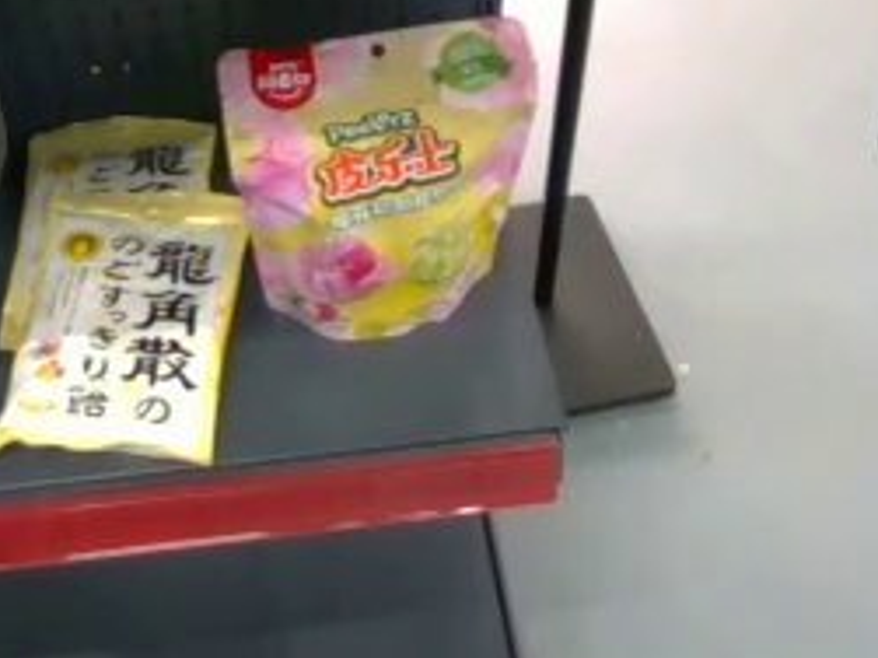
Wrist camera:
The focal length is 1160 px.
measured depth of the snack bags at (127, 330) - 0.71 metres
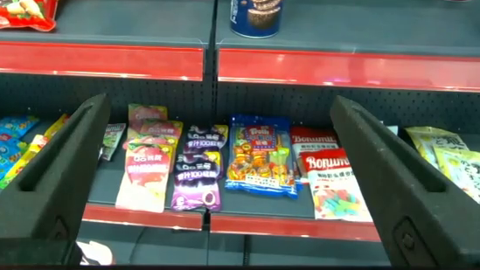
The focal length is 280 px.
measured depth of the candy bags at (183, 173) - 0.68 metres
